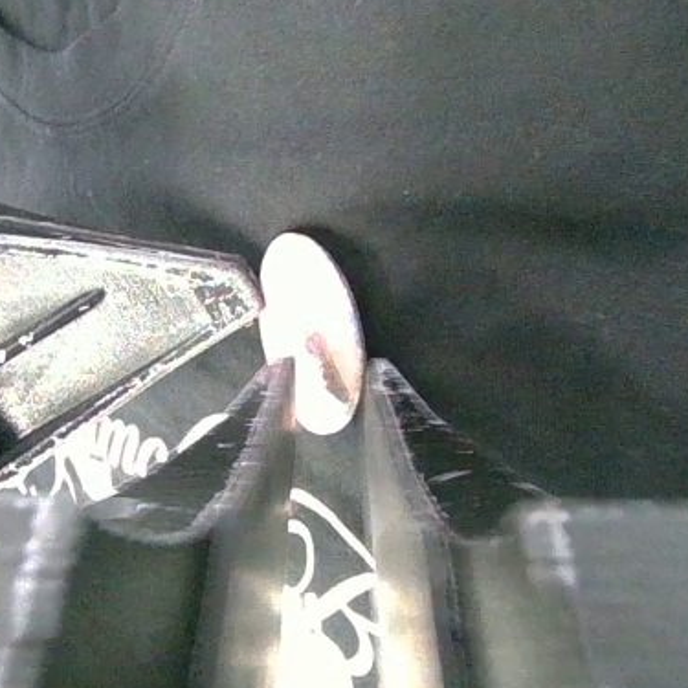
To put the floppy shirt at pixel (619, 120) at the brooch, which way in the frame must it move? Answer with up or down. down
quick one: does the brooch move right or left to get to the floppy shirt at pixel (619, 120)? right
Hey, can you tell me whether the floppy shirt at pixel (619, 120) is closer to the camera or farther from it than the brooch? closer
